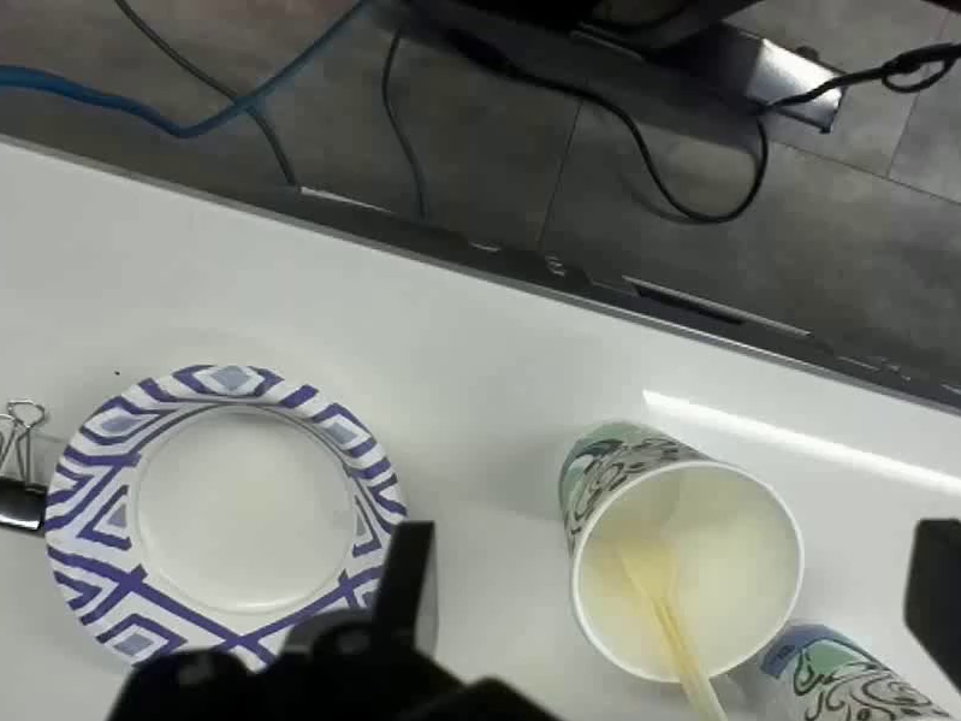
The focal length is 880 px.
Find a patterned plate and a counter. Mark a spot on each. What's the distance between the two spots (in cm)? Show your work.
Patterned plate: pixel (243, 510), depth: about 41.1 cm
Counter: pixel (482, 360), depth: about 40.6 cm
Offset across the image: about 13.2 cm
Depth offset = 41.1 - 40.6 = 0.5 cm
Distance = sqrt(offset across the image^2 + depth offset^2) = sqrt(13.2^2 + 0.5^2) = 13.2 cm
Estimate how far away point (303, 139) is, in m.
1.142
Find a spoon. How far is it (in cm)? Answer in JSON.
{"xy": [678, 638], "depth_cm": 34.7}
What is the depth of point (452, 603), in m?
0.439
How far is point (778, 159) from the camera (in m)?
1.222
